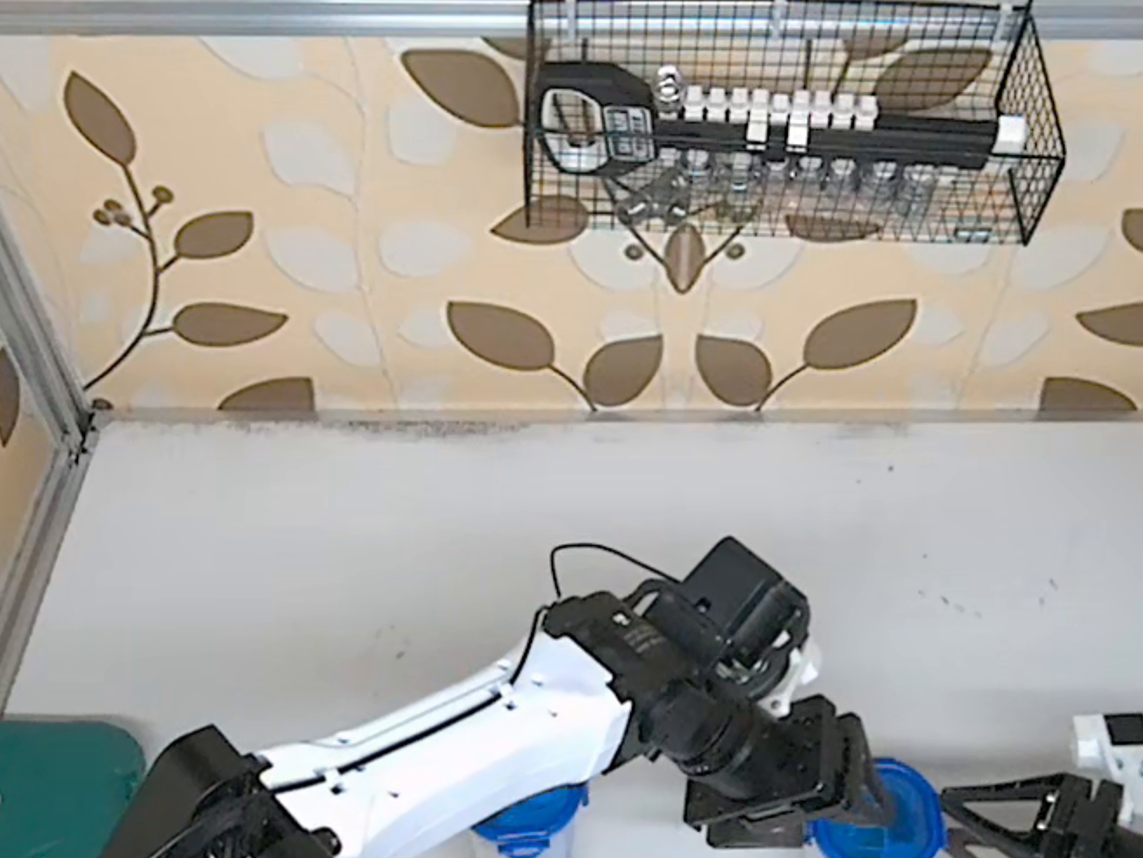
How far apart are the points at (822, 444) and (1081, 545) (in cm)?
24.9
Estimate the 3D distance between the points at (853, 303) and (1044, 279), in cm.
16.8
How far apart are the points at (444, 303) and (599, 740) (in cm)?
65.4
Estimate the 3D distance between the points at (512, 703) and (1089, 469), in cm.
80.4
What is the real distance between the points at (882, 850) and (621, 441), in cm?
53.4
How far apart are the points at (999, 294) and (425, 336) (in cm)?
52.4
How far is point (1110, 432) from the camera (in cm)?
123.1
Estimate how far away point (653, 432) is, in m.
1.229
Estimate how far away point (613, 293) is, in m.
1.153
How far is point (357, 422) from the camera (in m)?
1.226
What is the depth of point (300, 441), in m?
1.221
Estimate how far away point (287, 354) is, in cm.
120.2
